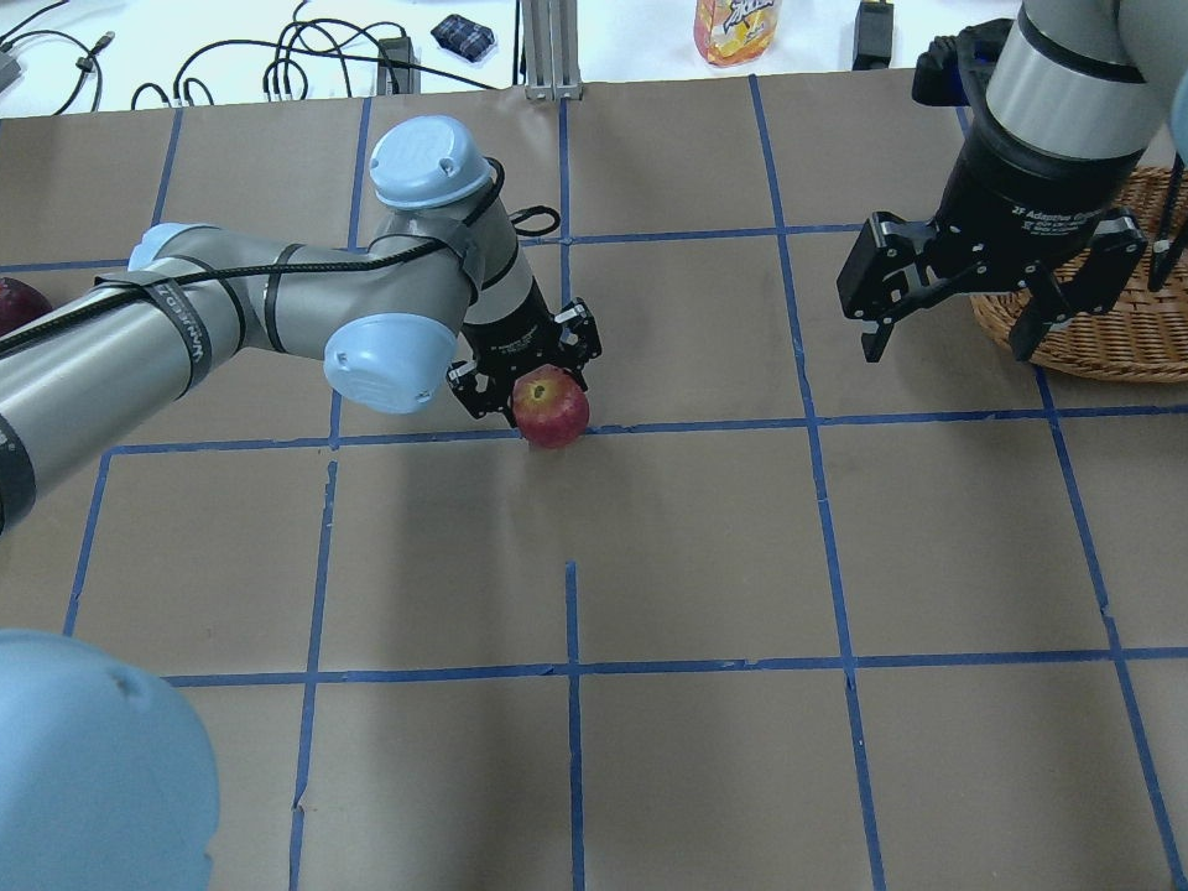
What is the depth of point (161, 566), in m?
0.849
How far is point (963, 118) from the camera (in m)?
1.027
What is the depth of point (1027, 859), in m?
0.704
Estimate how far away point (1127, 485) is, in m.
0.830
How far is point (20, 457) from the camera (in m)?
0.389
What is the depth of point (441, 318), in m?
0.550
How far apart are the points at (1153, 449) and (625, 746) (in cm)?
58.8
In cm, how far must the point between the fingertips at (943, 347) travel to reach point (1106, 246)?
10.6
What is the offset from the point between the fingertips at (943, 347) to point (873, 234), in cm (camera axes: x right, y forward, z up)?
-7.2, -7.4, 5.3
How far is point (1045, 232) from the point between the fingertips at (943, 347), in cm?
13.8
